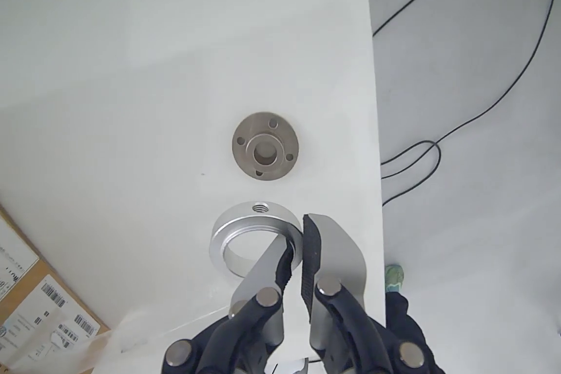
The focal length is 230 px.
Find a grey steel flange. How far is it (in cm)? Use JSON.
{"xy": [265, 145], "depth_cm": 18.7}
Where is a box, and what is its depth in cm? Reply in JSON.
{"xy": [44, 318], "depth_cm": 23.4}
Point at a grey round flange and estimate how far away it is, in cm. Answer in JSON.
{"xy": [252, 216], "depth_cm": 11.4}
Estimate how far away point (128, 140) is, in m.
0.189
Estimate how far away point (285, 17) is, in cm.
15.2
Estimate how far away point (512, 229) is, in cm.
103.9
